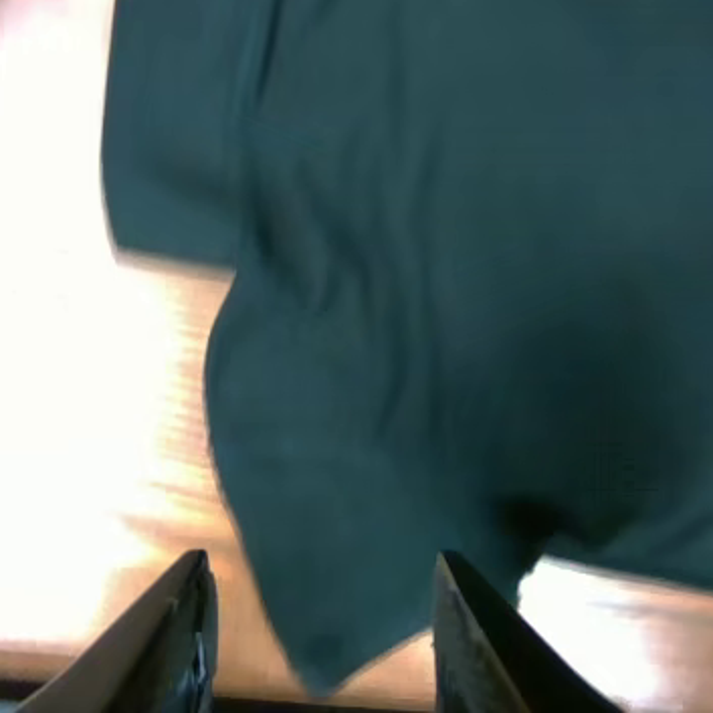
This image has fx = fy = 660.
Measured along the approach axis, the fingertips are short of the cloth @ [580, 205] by 266 mm.
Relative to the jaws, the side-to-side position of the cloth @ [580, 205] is 130 mm to the right.
